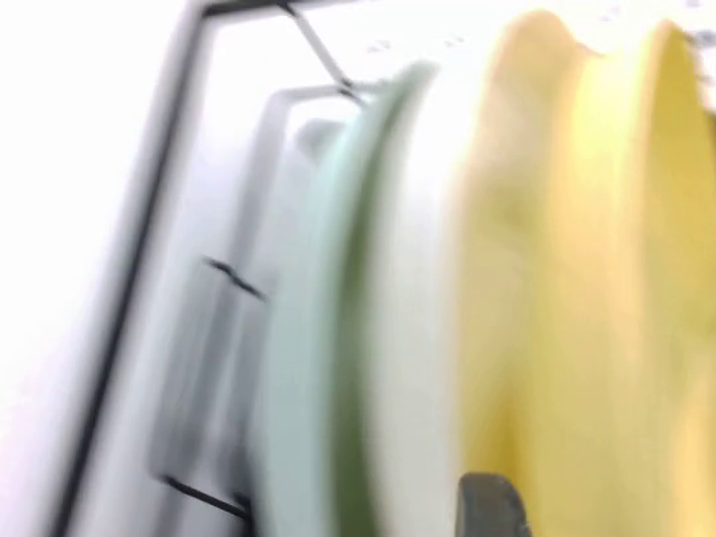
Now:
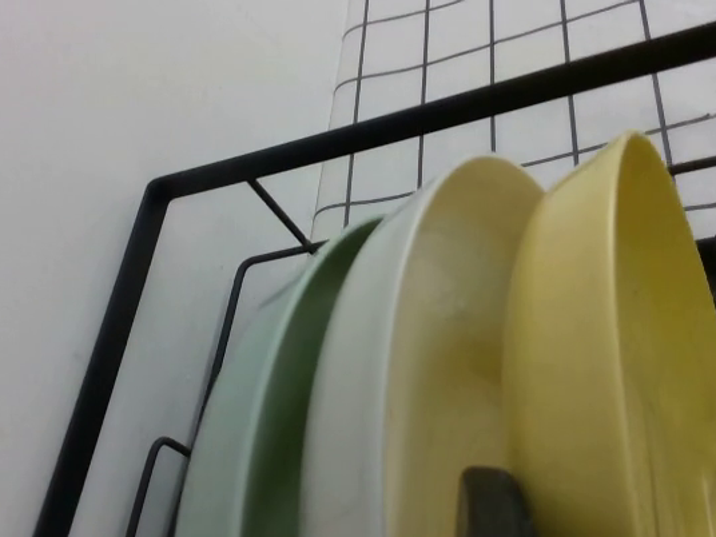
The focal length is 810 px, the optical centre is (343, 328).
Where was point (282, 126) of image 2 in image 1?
out of view
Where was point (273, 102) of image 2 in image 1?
out of view
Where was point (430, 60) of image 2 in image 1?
out of view
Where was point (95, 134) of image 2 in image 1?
out of view
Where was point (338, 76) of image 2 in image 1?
out of view
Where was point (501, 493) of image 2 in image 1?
on the gripper
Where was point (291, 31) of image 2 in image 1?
out of view
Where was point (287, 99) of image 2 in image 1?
out of view
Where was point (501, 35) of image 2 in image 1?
out of view
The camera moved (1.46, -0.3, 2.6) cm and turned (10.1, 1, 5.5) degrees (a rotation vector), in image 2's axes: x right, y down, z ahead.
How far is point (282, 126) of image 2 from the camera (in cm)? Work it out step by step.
Same point in image 1: out of view, so can't triangulate
Estimated depth ≈ 48.5 cm
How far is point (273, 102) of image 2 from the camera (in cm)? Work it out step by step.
Same point in image 1: out of view, so can't triangulate
Estimated depth ≈ 48.0 cm
